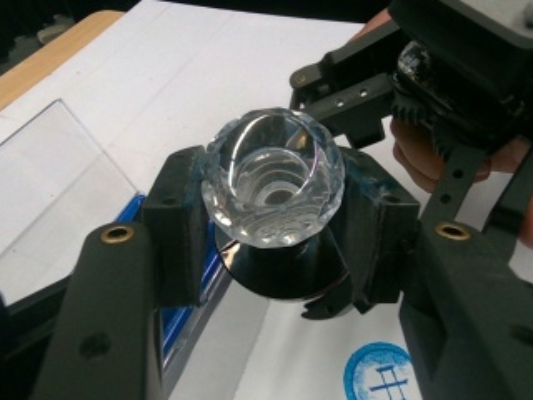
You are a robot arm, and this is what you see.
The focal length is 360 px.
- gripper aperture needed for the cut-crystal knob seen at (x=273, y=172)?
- 4 cm
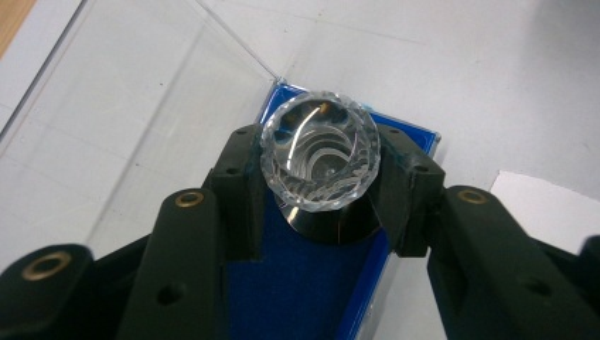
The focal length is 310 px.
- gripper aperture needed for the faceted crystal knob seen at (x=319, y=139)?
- 4 cm
